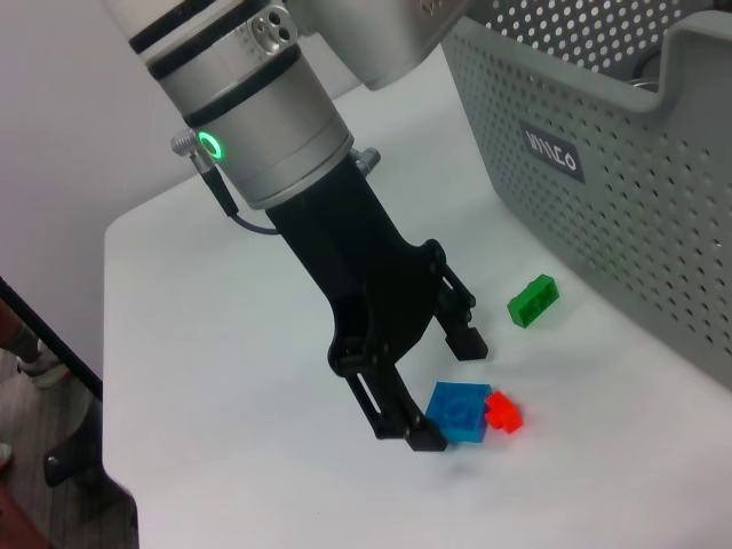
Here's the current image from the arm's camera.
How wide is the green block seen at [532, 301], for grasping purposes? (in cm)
2 centimetres
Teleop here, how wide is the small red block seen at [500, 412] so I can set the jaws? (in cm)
2 centimetres
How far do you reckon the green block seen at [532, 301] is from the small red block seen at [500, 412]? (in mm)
81 millimetres
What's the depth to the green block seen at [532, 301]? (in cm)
41 centimetres
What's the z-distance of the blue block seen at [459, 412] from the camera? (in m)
0.37 metres
